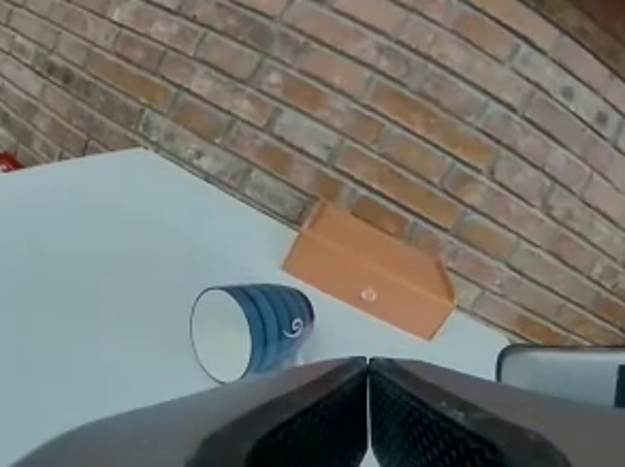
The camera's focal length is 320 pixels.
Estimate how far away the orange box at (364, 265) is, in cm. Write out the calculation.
Actual size ~ 23.7 cm
Endpoints: (299, 233), (454, 311)
Size in pixels = sqrt((454 - 299)**2 + (311 - 233)**2) = 174 px
Distance from the camera = focal length * actual size / size in pixels = 320 * 23.7 / 174 = 43.6 cm
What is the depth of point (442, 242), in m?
0.548
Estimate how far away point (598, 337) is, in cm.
58.2
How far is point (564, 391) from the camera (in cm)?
11.2
